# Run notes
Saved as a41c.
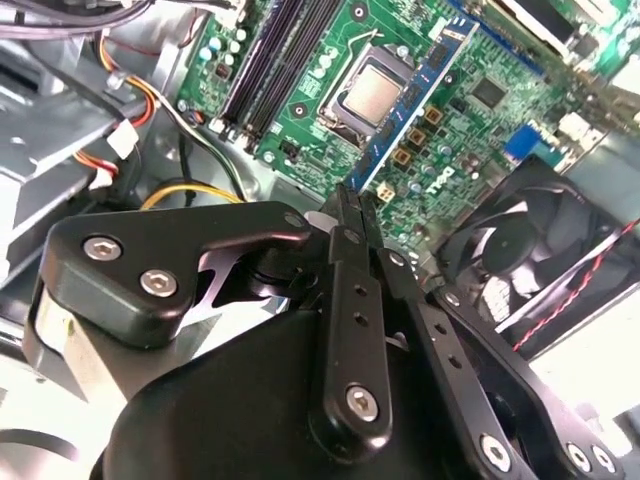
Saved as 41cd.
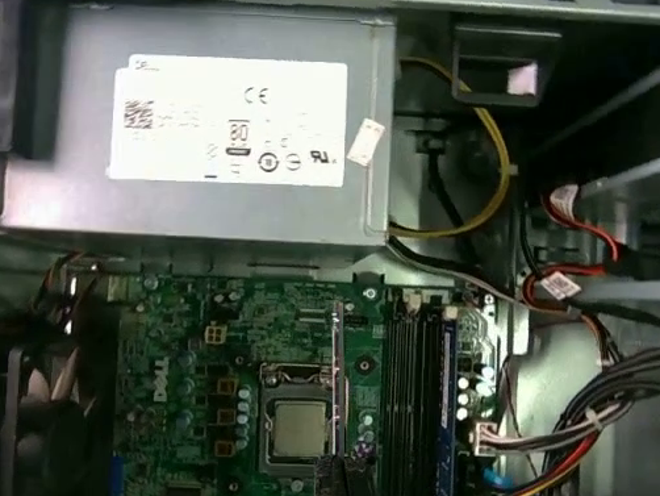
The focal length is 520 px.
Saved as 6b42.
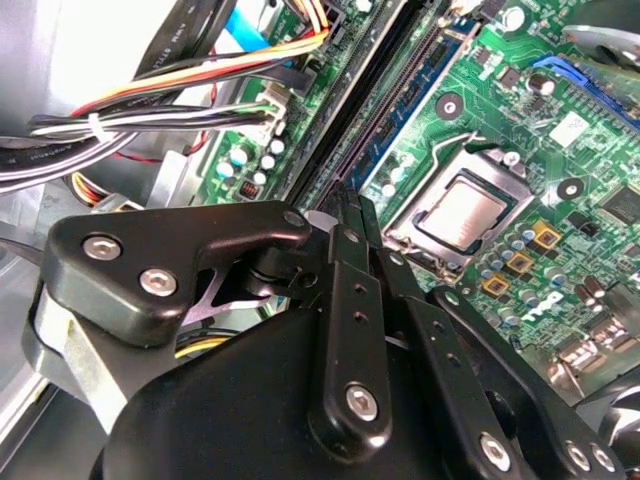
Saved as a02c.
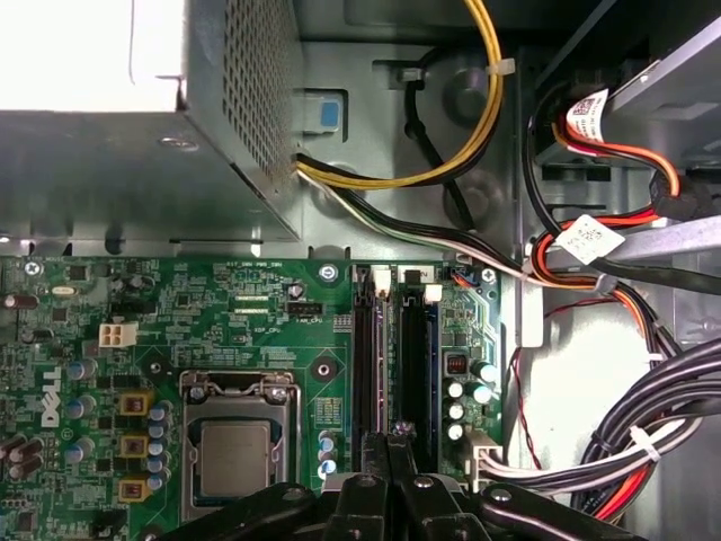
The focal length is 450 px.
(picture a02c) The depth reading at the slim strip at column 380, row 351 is 20 cm.
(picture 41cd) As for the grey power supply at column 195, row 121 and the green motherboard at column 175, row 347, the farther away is the green motherboard.
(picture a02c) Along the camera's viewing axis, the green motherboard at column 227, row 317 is 20 cm out.
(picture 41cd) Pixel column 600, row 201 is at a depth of 28 cm.
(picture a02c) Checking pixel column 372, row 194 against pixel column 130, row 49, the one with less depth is pixel column 130, row 49.
